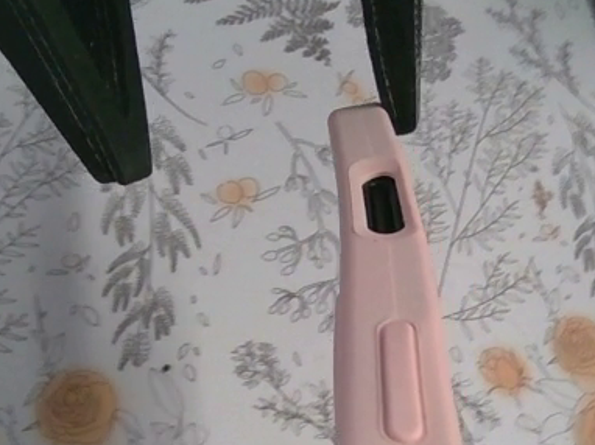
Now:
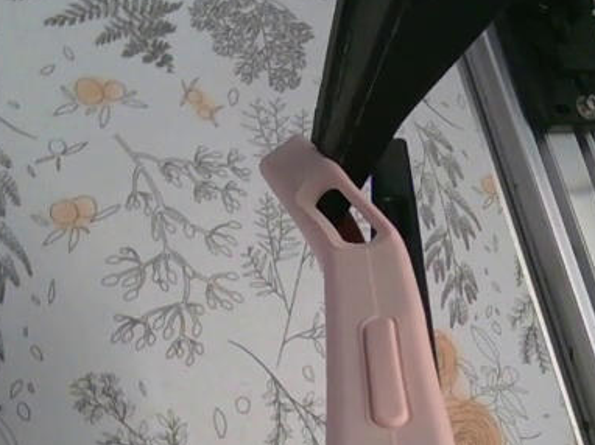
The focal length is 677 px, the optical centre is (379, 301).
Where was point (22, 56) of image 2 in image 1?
[197, 52]
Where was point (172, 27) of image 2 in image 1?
[330, 24]
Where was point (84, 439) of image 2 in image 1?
[243, 403]
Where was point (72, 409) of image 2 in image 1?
[232, 374]
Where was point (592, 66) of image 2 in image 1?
out of view
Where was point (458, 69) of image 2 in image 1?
out of view
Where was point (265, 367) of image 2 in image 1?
hidden
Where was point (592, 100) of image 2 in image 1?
out of view
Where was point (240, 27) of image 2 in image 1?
hidden
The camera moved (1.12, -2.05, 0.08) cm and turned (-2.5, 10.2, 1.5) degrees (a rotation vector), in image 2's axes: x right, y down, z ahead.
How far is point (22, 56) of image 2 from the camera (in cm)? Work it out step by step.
In image 1: (197, 52)
Lens distortion: small
With the camera's turn undone = (197, 52) rotated by (2.5, -10.2, -1.5) degrees = (47, 6)
Disparity in y = 6 - 56 = -50 px
Pixels from centre = 6 - 301 = -295 px
Depth = (focal length * move down - pixels from centre * move ahead) / disparity = (677 * (-2.05) - (-295) * 0.08) / (-50) = (-1387.85 - (-23.6)) / (-50) = -1364.25 / (-50) = 27.3 cm
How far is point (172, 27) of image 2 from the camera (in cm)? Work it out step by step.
In image 1: (330, 24)
Lens distortion: small
With the camera's turn undone = (330, 24) rotated by (2.5, -10.2, -1.5) degrees = (196, -17)
Disparity in y = -17 - 27 = -44 px
Pixels from centre = -17 - 301 = -318 px
Depth = (focal length * move down - pixels from centre * move ahead) / disparity = (677 * (-2.05) - (-318) * 0.08) / (-44) = (-1387.85 - (-25.44)) / (-44) = -1362.41 / (-44) = 31.0 cm
